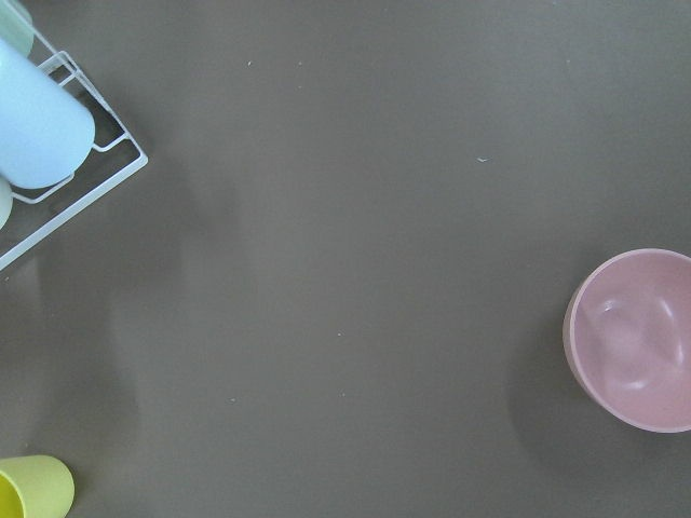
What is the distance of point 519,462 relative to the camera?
0.393m

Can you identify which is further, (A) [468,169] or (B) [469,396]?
(A) [468,169]

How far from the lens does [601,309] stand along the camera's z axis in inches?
15.87

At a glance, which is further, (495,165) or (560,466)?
(495,165)

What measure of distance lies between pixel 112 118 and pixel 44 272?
0.468 ft

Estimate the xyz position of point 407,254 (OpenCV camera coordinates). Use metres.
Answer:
(0.052, -0.007, 0.422)

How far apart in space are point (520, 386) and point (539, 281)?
88 millimetres

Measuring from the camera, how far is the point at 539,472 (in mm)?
392

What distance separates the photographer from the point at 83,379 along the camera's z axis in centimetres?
39.7

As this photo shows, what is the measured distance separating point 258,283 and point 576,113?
0.317 metres

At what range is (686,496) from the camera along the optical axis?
39.1cm

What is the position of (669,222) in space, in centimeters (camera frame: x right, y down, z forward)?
(27.9, -3.4, 43.2)

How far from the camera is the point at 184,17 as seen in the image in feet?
1.496

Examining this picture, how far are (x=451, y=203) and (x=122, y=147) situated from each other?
0.942ft

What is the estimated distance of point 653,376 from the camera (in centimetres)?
39.1

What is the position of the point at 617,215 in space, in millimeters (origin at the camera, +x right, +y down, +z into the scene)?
(233, -40, 432)

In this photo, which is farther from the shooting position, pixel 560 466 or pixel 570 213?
pixel 570 213

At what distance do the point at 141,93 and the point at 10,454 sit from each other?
0.314 metres

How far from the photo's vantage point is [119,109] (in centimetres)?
43.9

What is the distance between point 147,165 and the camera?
431 millimetres

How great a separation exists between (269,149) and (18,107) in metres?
0.190
